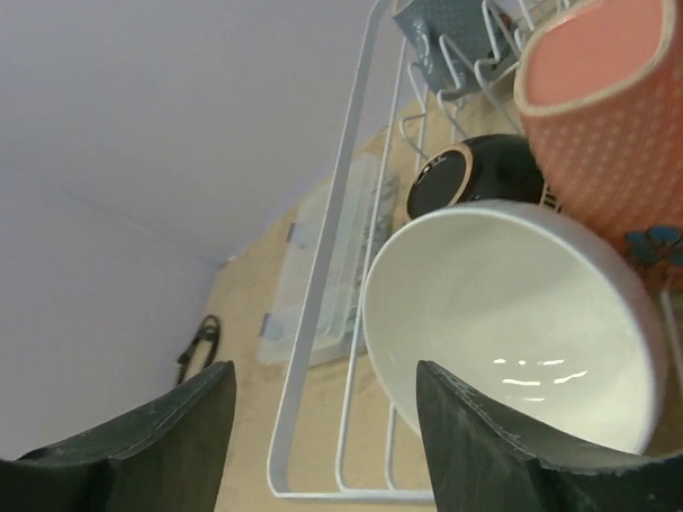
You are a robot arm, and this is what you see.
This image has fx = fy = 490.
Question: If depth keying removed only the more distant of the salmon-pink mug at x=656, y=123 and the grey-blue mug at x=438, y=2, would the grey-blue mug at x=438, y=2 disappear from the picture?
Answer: Yes.

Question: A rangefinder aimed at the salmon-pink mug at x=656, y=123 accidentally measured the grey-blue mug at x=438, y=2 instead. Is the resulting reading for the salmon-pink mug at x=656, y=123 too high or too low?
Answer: Too high.

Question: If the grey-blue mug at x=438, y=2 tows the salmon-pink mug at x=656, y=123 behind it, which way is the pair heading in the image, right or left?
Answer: Left.

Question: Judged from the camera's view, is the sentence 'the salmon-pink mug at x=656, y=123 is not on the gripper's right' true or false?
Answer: False.

